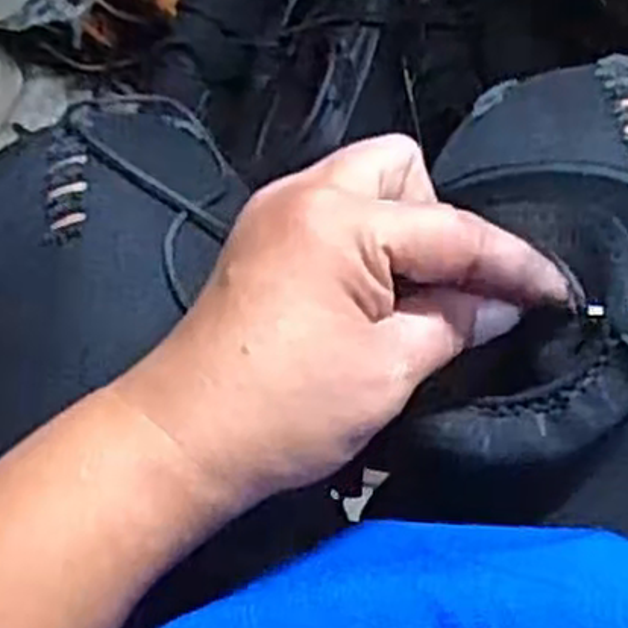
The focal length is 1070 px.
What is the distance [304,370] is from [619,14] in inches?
14.40

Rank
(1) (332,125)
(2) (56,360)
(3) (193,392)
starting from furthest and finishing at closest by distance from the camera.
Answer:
(1) (332,125) → (2) (56,360) → (3) (193,392)

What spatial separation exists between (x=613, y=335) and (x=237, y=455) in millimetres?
116

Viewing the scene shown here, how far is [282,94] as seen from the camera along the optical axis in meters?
0.708

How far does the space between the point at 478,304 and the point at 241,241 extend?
2.78 inches

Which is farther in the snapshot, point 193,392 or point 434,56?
point 434,56

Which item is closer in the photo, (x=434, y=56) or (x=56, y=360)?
(x=56, y=360)

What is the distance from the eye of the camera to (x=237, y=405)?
10.51 inches

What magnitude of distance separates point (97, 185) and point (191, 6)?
417 millimetres

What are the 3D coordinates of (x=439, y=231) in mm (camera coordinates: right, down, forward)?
(33, -21, 283)

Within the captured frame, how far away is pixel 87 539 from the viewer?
253 millimetres

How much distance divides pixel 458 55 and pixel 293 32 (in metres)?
0.106

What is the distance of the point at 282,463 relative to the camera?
27.4cm

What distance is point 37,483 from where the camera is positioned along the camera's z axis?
26.0cm

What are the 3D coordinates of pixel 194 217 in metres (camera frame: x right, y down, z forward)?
(-0.039, -0.031, 0.358)

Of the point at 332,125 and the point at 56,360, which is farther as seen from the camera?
the point at 332,125

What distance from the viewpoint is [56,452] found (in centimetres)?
26.6

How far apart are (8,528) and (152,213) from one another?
13.2 centimetres

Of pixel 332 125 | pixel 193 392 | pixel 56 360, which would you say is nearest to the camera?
pixel 193 392

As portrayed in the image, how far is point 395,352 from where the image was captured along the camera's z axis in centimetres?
28.2

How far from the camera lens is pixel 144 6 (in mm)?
771

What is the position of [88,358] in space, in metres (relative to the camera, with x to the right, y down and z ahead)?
(-0.069, 0.014, 0.328)

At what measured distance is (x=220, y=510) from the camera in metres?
0.271
